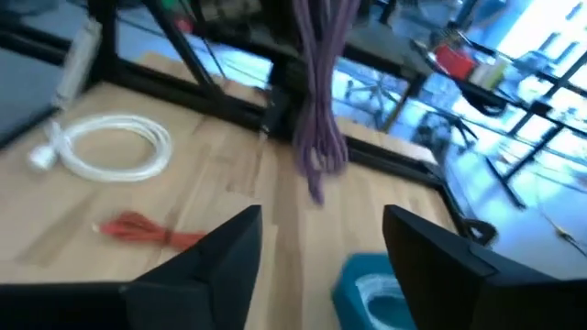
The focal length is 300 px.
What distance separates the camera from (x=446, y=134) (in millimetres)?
2956

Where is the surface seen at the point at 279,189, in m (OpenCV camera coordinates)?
(-0.034, 0.039, 0.491)

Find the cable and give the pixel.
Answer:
[320,101]

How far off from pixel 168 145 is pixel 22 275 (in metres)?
0.23

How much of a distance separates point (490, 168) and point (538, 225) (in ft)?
2.40

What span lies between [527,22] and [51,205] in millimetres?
4034

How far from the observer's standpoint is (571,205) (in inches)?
114.74

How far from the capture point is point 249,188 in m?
0.47

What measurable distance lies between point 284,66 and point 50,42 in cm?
43.0

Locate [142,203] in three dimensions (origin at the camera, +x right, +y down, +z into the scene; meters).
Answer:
(-0.202, 0.049, 0.380)

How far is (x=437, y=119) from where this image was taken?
3180mm

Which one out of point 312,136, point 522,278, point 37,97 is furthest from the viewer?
point 37,97

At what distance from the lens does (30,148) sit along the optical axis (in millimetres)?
382

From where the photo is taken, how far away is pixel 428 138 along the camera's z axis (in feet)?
8.91

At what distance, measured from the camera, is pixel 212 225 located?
1.295 feet

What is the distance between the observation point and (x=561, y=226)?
2525 mm

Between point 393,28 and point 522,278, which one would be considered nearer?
point 522,278

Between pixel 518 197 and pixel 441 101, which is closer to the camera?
pixel 518 197
